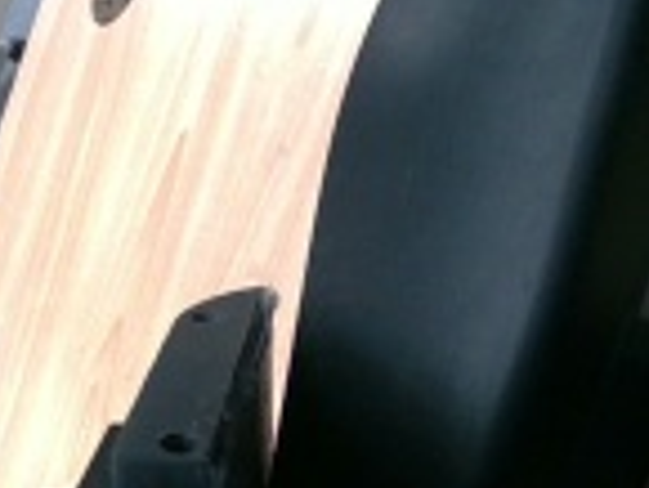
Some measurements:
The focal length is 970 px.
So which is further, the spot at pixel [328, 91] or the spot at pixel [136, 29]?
spot at pixel [136, 29]
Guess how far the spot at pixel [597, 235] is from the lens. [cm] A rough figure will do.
6
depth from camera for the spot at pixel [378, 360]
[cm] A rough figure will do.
7
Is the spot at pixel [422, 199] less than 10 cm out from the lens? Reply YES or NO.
YES
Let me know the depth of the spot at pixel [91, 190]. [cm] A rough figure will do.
39
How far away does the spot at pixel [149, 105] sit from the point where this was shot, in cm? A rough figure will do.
37
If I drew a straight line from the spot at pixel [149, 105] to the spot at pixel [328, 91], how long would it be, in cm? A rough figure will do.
11
